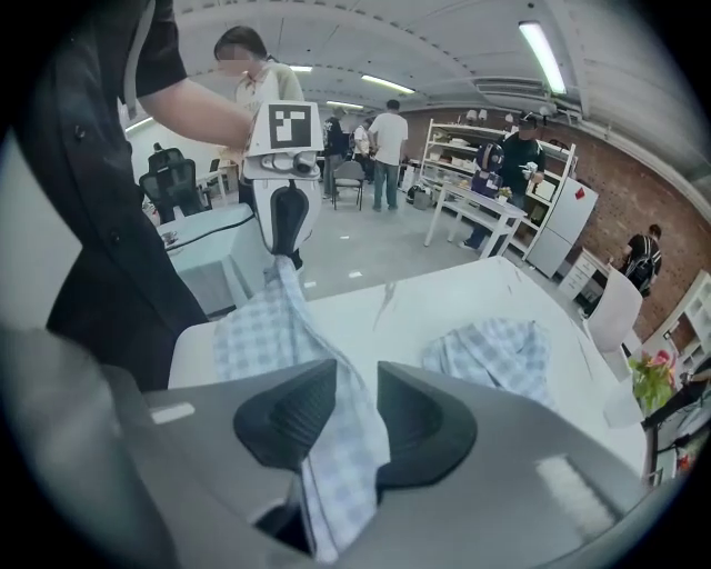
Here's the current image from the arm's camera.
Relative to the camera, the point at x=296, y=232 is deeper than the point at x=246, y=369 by 8.8 cm.
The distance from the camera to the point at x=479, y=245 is 200.3 cm.
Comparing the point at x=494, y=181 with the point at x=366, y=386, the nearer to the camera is the point at x=366, y=386.
